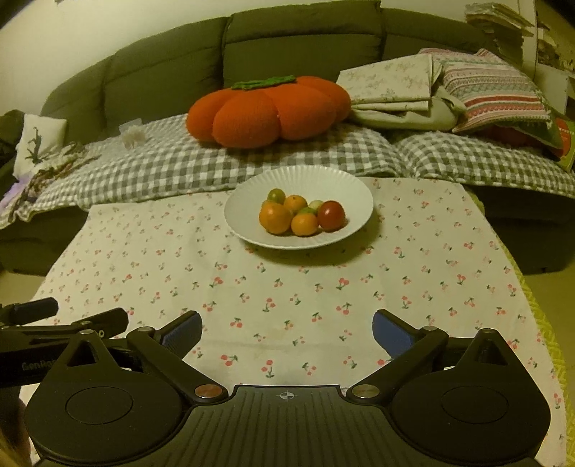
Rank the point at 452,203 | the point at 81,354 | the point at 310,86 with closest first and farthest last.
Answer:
the point at 81,354 → the point at 452,203 → the point at 310,86

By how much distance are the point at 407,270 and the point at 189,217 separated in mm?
350

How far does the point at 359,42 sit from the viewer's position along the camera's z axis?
701 millimetres

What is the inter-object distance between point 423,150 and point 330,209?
12.33 inches

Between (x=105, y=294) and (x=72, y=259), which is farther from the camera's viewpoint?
(x=72, y=259)

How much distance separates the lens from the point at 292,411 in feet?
0.167

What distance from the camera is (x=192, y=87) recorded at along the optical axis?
83.3 cm

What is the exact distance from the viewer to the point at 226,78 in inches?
33.25

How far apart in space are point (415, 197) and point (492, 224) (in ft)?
0.968

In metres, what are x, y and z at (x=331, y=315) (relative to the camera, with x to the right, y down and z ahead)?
(0.045, 0.071, 0.275)

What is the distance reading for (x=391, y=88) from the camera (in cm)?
54.1

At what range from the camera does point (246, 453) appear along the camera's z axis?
0.126 feet

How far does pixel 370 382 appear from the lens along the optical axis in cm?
6.1

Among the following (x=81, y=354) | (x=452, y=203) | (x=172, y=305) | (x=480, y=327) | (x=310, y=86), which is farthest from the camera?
(x=310, y=86)

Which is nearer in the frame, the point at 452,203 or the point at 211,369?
the point at 211,369

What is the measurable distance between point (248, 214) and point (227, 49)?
83.2 centimetres

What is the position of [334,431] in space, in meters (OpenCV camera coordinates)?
(0.009, 0.037, 0.044)

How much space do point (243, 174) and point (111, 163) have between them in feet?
1.233

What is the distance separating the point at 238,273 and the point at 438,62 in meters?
0.717

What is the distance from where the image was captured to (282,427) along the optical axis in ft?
0.151

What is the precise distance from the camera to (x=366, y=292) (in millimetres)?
293

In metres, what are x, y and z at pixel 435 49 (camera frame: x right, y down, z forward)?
(0.461, -0.626, 0.571)

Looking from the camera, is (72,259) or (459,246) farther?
(72,259)
